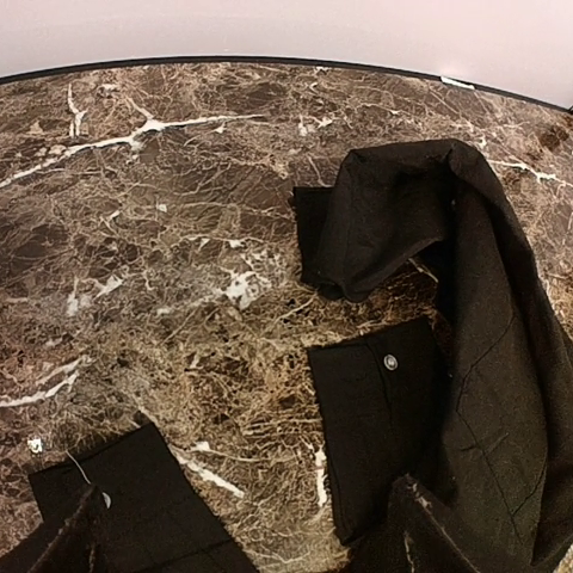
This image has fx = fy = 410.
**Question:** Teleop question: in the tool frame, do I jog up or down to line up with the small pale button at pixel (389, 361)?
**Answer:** down

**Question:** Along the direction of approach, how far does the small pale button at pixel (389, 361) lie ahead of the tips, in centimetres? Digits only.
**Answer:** 17.9

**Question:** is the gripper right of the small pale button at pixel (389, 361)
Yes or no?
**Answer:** no

